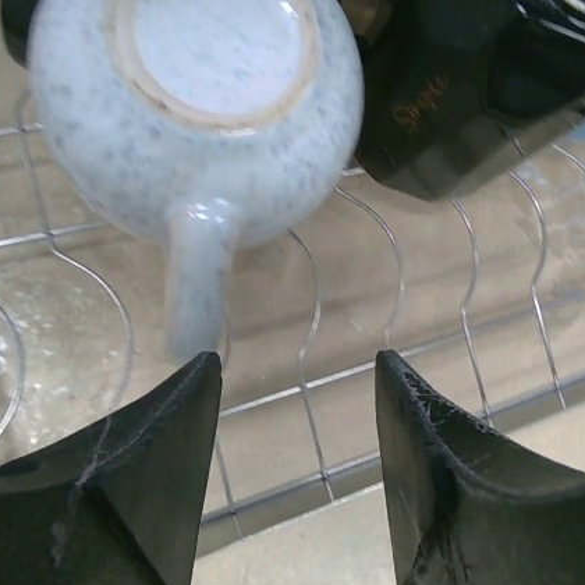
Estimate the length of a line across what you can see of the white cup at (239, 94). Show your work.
True size ≈ 8.6 cm
Edge pixels: (77, 187), (350, 31)
Size in pixels = sqrt((350 - 77)^2 + (187 - 31)^2) = 314 px
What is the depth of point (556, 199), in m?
0.318
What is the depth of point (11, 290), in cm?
23.1
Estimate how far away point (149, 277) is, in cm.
24.7
